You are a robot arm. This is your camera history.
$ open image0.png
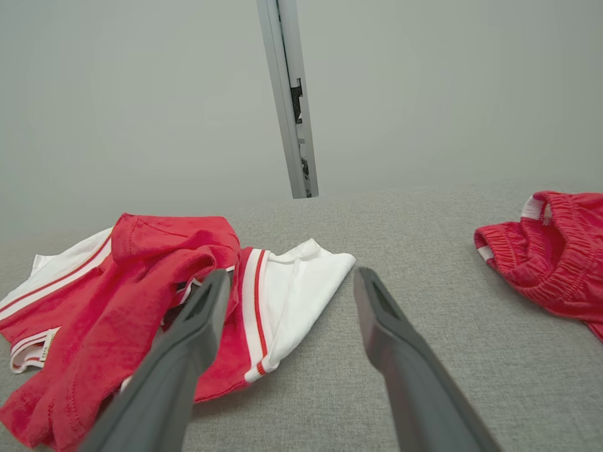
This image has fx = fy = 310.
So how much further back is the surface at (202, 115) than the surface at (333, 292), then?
43.9cm

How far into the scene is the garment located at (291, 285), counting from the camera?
24.7cm

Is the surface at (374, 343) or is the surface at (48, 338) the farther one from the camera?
the surface at (48, 338)

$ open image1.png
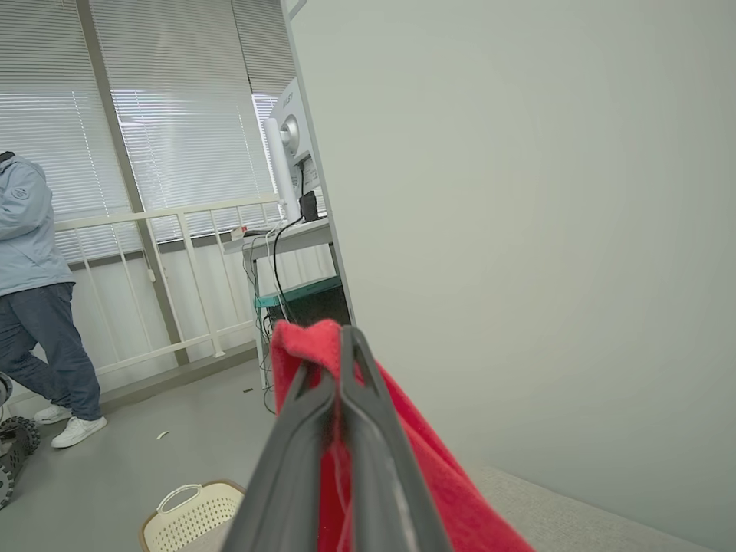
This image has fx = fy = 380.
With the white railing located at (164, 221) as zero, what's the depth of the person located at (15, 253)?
-86.3cm

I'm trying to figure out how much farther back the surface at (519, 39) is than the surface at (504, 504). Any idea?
18.0cm

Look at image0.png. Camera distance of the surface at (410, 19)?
59.3cm

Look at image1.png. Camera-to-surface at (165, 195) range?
231.4cm

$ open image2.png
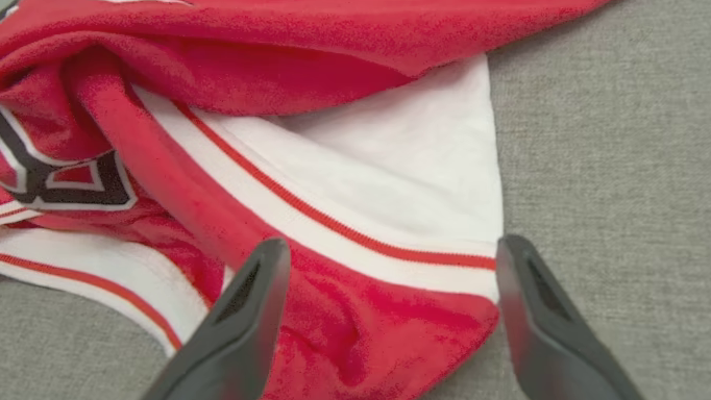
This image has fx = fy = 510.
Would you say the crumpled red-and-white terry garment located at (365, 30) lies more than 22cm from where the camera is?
no

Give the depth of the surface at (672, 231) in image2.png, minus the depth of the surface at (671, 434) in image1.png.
-40.2cm

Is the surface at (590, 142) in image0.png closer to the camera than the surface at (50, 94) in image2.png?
no

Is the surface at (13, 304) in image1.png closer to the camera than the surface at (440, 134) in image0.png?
no

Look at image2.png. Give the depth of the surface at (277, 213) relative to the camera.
15.0cm

